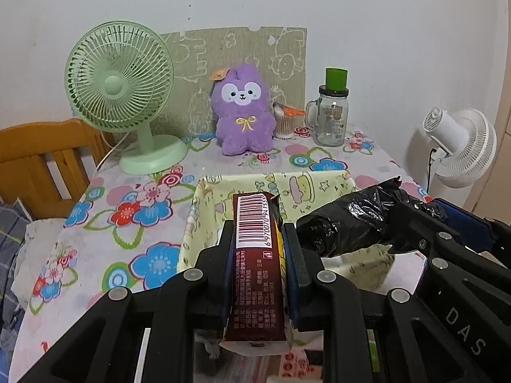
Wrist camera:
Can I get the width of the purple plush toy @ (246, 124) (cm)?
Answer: 12.0 cm
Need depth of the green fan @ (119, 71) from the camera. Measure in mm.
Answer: 347 mm
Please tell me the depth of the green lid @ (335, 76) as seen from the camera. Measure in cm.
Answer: 50.6 cm
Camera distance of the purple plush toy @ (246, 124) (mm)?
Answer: 533 mm
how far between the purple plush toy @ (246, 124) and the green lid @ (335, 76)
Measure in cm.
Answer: 22.6 cm
